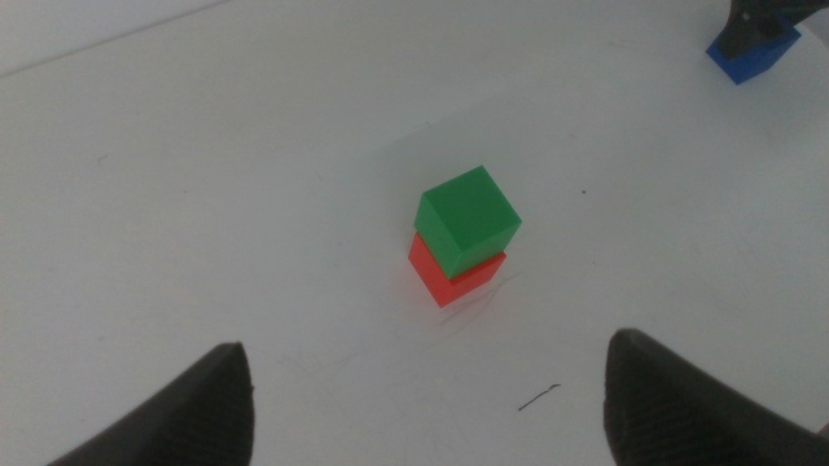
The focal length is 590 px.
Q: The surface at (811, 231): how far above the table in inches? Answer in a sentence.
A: The surface at (811, 231) is 0.0 inches above the table.
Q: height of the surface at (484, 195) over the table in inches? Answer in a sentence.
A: Relative to the table, the height of the surface at (484, 195) is 4.4 inches.
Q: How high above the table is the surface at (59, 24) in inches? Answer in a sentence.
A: Relative to the table, the height of the surface at (59, 24) is 2.5 inches.
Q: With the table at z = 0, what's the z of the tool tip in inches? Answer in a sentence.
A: To bring its tips level with the table, the hand must descend 12.5 inches.
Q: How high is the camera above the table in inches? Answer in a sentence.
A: The lens's height over the table is 17.2 inches.
